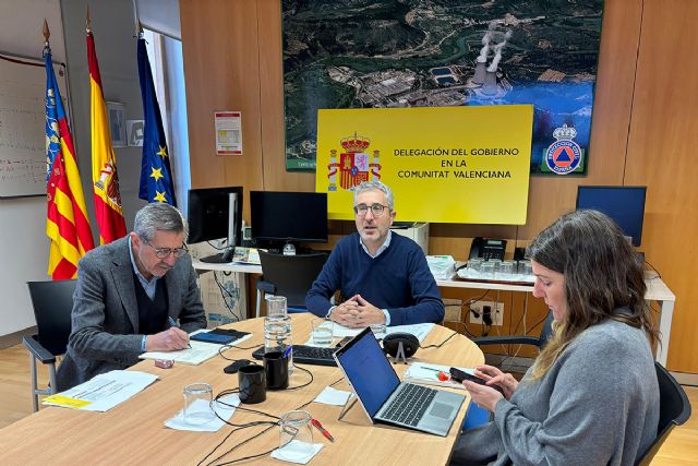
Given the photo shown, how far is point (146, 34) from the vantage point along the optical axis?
5.24 metres

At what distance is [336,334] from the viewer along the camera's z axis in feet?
6.41

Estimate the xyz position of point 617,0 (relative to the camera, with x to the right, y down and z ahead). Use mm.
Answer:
(1713, -1480, 3066)

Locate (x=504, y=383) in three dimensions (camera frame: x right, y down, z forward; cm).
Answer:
(46, 44, 142)

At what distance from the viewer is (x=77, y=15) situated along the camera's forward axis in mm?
4391

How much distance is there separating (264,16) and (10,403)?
3.22 metres

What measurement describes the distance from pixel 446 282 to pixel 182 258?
164cm

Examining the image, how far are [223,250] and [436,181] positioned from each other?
1788 millimetres

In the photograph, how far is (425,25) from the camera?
11.3ft

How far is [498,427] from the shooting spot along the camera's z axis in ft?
3.88

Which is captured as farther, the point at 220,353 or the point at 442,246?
the point at 442,246

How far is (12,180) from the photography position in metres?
3.82

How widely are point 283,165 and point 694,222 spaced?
2.95 m

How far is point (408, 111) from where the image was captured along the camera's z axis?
11.5 feet

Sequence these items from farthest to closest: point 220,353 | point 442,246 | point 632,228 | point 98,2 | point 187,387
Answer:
point 98,2
point 442,246
point 632,228
point 220,353
point 187,387

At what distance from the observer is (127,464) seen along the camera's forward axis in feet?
3.62

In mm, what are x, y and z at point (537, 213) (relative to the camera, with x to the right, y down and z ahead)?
(1331, -139, 3404)

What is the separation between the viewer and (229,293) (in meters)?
4.08

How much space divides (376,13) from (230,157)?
1.65 m

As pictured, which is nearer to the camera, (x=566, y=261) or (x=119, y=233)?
(x=566, y=261)

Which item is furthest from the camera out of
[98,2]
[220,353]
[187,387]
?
[98,2]

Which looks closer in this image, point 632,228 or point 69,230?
point 632,228

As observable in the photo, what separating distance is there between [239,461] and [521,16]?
3.23 meters
